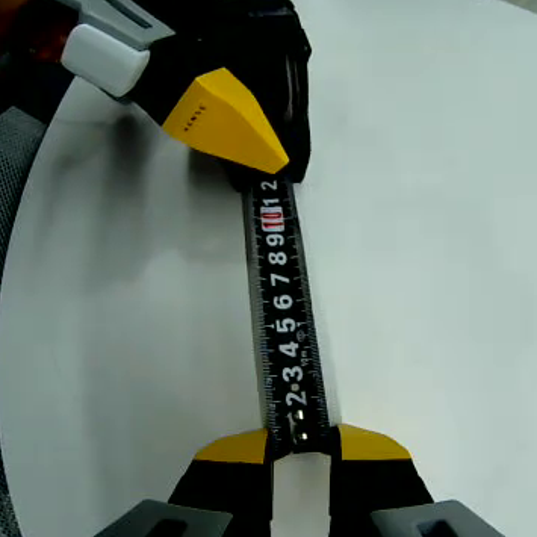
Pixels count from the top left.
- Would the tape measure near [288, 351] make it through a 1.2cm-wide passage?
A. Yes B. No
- B.
